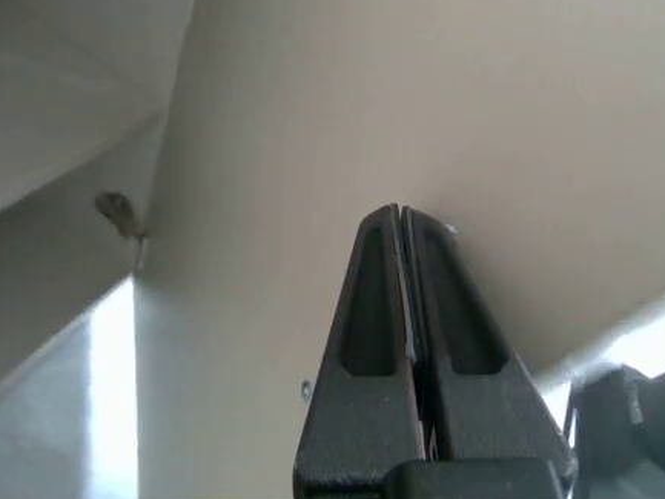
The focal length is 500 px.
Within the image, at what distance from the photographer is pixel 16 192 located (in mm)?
344

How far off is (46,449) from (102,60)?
0.445m

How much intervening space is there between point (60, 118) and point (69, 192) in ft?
0.660

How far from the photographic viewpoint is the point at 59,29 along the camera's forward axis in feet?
1.437

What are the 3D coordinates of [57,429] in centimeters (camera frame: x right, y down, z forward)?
(-32.5, 21.4, 61.2)

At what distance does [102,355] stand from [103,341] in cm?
1.9

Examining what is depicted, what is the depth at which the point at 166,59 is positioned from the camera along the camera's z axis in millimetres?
423

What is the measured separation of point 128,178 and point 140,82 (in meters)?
0.115

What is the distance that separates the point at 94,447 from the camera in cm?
62.2

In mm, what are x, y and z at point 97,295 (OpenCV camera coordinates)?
(-262, 52, 576)

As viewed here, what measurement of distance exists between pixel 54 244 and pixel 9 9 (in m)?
0.262

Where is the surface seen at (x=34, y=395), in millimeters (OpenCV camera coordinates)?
(-348, 172, 606)

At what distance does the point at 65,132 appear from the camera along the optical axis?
1.264ft

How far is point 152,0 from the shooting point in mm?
397

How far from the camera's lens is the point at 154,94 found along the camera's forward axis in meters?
0.449

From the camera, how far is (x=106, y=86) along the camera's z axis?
433 mm

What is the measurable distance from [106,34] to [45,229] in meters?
0.276

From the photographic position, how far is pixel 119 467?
2.049ft
